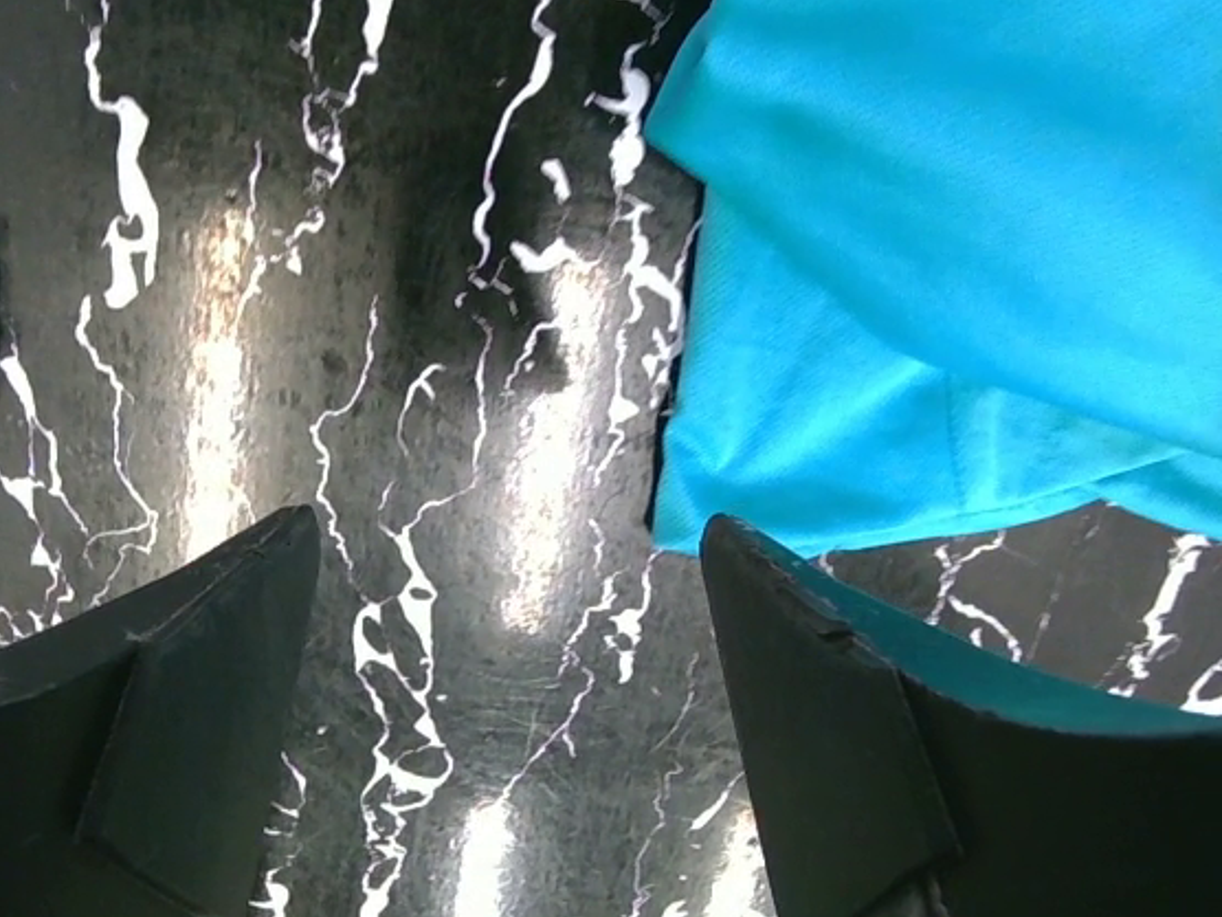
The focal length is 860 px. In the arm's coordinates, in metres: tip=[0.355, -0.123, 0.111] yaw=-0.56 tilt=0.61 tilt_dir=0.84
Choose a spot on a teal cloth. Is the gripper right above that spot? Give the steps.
Teal cloth: at (941, 104)
Spot straight below the gripper: (472, 405)
Gap right in the image ~ 0.091 m
Gap up in the image ~ 0.077 m
Image right, in the arm's axes = (cos(yaw), sin(yaw)) = (cos(-0.56), sin(-0.56)) = (0.847, -0.531)
Image up, in the arm's axes = (-sin(yaw), cos(yaw)) = (0.531, 0.847)
Move = gap right * image right + gap up * image up = 0.091 * (0.847, -0.531) + 0.077 * (0.531, 0.847) = (0.118, 0.017) m
New position = tip + move = (0.355, -0.123) + (0.118, 0.017) = (0.473, -0.106) m
Length of the move = sqrt(0.118**2 + 0.017**2) = 0.119 m
Lined up (within 0.02 m)? 0.119 >= 0.02, so no
